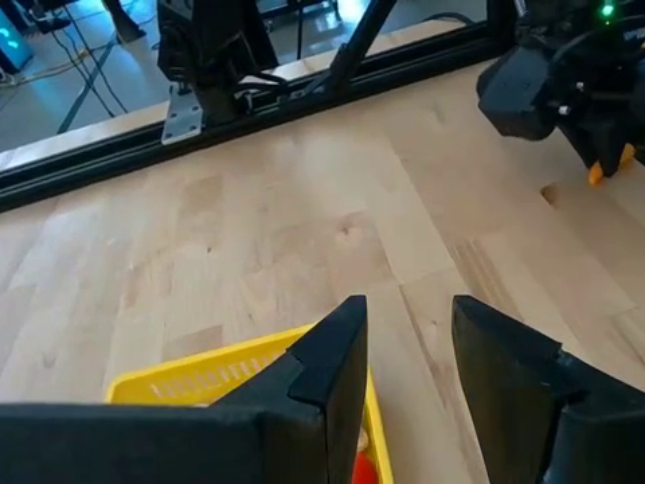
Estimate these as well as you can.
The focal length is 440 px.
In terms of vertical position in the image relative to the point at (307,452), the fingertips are further up.
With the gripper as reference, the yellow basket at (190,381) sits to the left.
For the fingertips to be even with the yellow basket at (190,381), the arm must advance 117 millimeters.
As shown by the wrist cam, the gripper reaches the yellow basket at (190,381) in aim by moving down.
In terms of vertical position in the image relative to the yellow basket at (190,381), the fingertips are further up.
